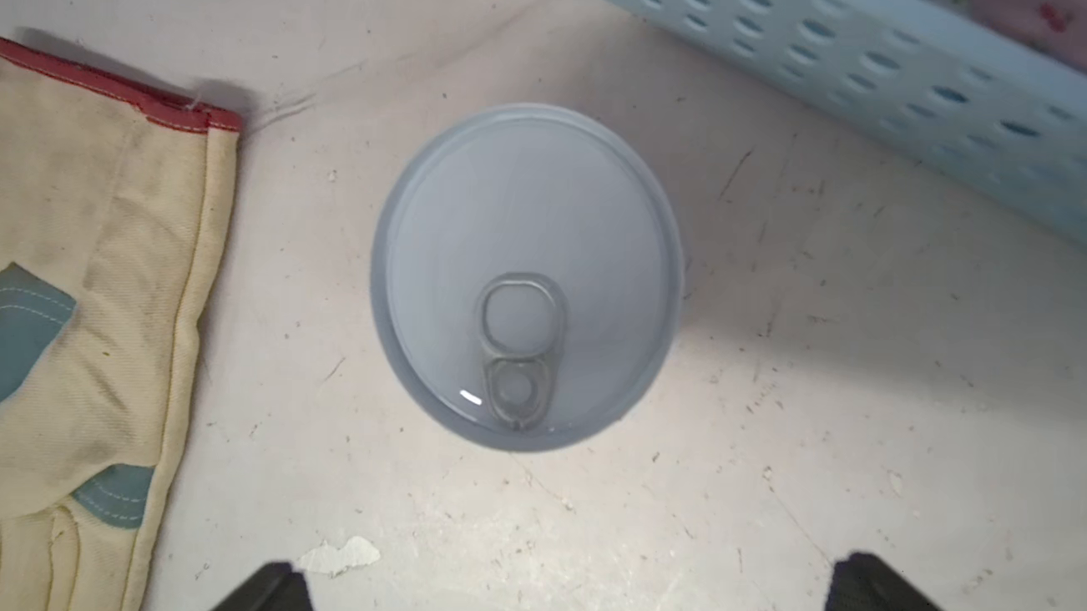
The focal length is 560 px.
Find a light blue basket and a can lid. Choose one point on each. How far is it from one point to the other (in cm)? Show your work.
Light blue basket: pixel (920, 86), depth ≈ 12.0 cm
Can lid: pixel (525, 246), depth ≈ 13.2 cm
Gap across the image ≈ 9.1 cm
Depth gap = 13.2 - 12.0 = 1.2 cm
Distance = √(gap across the image² + depth gap²) = √(9.1² + 1.2²) = 9.2 cm
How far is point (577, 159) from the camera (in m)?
0.129
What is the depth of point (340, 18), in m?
0.211
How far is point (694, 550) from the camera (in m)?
0.181
